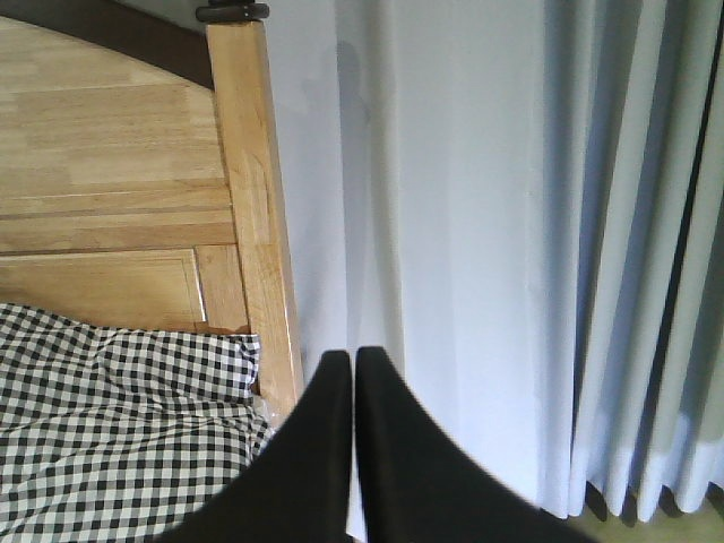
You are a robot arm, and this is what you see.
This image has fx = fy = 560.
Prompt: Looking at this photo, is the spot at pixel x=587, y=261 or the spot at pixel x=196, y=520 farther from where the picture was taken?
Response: The spot at pixel x=587, y=261.

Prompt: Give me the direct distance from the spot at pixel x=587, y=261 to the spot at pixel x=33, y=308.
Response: 0.894 m.

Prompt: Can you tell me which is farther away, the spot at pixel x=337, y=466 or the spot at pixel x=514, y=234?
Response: The spot at pixel x=514, y=234.

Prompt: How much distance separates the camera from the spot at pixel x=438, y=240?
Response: 0.875 m.

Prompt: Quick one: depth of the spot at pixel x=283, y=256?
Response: 0.799 m.

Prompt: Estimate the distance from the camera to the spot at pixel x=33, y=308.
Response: 0.826 m.

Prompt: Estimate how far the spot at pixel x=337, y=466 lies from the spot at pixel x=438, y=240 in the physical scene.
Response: 0.812 m.

